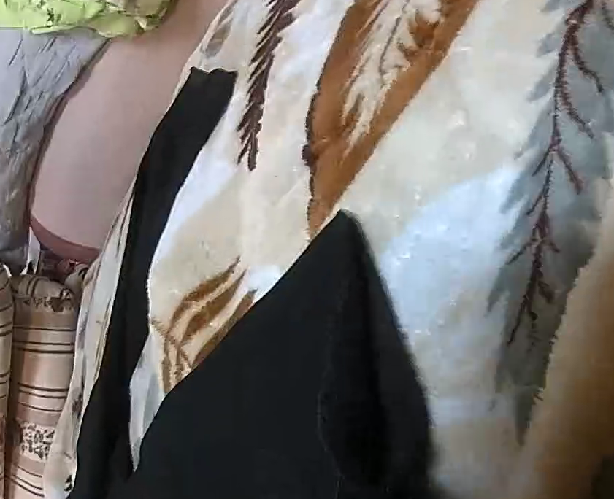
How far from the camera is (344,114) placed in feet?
0.633

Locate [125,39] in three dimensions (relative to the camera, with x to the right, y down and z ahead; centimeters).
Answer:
(-24.7, -29.6, 53.0)

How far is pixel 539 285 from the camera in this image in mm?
93

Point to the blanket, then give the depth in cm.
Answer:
(502, 184), 11.3 cm

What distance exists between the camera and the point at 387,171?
0.157m

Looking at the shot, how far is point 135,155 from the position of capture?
669 mm

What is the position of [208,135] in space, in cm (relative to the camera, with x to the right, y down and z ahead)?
(-7.2, -8.5, 31.7)

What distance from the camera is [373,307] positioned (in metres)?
0.138

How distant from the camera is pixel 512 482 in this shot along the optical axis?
0.268ft

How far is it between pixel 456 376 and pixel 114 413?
34.5cm

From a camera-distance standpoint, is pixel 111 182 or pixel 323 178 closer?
pixel 323 178

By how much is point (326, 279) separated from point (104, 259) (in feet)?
1.888

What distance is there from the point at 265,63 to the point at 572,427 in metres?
0.284

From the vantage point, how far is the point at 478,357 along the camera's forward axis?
102 millimetres

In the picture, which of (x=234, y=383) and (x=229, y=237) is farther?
(x=229, y=237)

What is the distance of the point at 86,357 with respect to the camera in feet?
1.970

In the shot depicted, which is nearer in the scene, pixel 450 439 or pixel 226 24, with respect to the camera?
pixel 450 439

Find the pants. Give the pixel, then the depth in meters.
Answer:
(247, 462), 0.164 meters

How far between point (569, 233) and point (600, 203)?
11 millimetres
